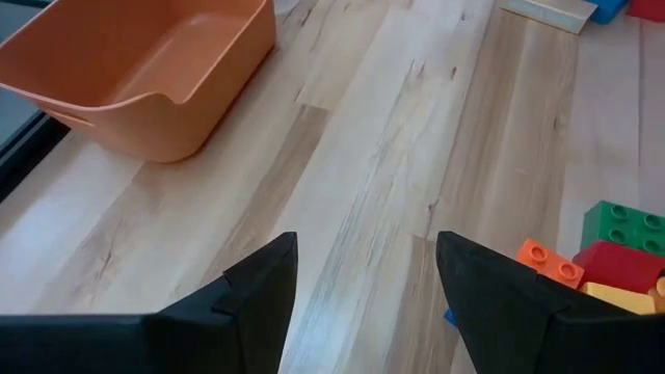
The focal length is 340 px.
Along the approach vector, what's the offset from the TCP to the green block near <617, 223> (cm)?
7.6 centimeters

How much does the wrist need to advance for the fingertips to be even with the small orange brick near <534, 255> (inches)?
2.6 inches

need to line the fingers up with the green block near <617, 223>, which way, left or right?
Right

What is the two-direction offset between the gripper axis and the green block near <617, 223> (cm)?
15.1 centimeters right, 2.8 centimeters down

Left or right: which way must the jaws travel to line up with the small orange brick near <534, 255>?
Right

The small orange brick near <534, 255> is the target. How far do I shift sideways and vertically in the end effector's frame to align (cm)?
10.1 centimeters right, 4.2 centimeters down

